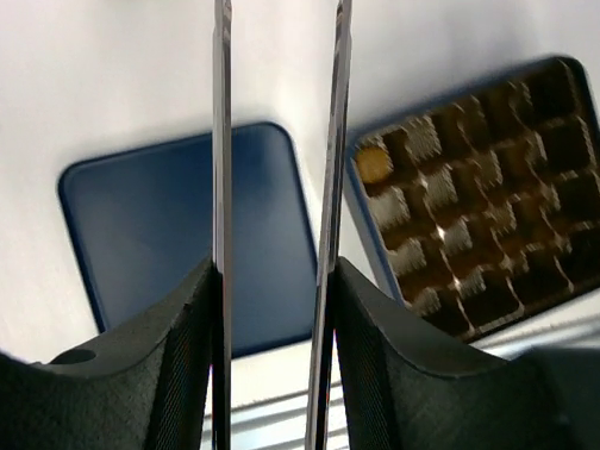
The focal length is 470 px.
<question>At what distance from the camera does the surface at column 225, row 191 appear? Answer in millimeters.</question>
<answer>368 mm.</answer>
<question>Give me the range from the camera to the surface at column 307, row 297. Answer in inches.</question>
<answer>15.6 in.</answer>
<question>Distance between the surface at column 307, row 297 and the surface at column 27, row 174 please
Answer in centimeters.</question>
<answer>24.2 cm.</answer>
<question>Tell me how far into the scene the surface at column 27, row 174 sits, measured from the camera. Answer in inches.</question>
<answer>13.8 in.</answer>
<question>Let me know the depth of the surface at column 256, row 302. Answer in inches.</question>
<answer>15.4 in.</answer>
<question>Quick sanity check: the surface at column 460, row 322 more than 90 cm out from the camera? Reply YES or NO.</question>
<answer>NO.</answer>
